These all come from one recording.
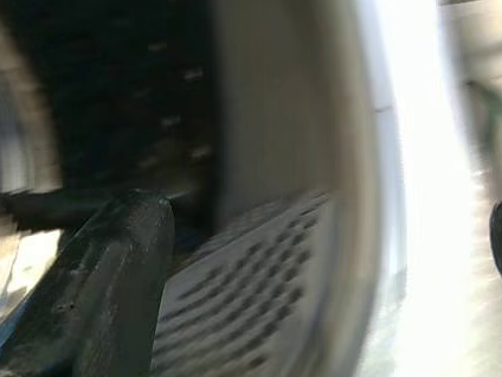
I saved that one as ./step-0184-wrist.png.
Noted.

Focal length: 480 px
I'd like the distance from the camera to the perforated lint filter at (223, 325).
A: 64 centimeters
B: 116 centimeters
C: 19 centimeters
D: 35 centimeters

C

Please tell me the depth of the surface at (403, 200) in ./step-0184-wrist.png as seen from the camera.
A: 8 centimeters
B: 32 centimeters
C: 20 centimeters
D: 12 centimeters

C

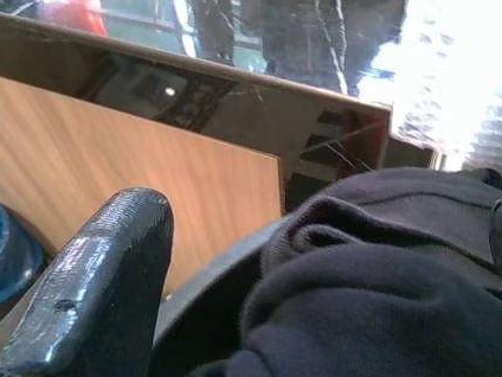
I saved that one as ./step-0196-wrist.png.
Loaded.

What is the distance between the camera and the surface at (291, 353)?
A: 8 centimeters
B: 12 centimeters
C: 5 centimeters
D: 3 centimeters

B

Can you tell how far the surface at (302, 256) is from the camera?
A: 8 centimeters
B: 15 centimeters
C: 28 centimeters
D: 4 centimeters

B

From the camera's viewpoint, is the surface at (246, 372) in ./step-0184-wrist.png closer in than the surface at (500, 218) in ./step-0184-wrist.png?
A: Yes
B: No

B

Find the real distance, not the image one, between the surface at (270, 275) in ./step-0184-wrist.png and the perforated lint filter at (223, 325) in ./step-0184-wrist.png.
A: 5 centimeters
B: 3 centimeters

B

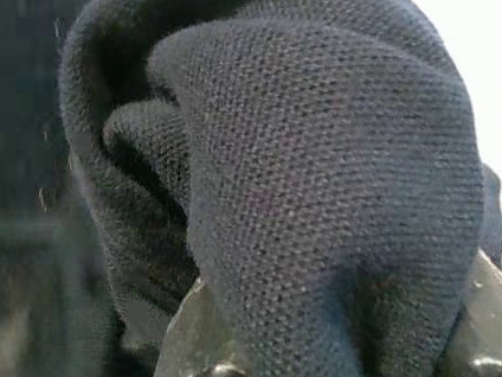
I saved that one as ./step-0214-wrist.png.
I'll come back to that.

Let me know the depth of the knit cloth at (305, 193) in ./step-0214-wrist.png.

5 centimeters

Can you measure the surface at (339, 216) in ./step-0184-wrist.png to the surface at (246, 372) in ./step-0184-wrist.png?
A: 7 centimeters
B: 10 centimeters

A

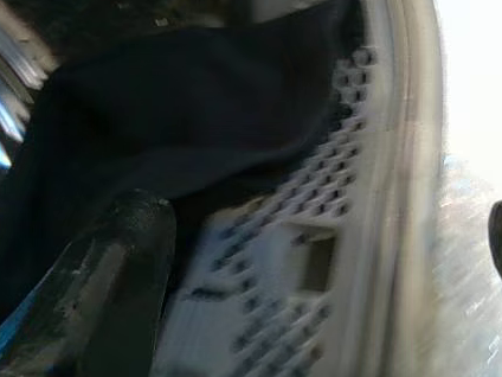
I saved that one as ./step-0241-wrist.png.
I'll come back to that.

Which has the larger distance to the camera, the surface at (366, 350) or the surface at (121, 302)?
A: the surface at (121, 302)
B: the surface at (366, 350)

B

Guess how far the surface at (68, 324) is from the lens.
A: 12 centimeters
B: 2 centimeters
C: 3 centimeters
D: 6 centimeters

D

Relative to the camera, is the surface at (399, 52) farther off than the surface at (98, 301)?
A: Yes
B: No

A

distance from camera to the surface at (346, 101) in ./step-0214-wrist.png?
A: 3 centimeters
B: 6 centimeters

B

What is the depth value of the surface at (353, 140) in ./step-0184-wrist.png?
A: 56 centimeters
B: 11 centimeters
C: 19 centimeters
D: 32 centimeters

C

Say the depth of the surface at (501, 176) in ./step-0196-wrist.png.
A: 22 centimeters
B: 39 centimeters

A

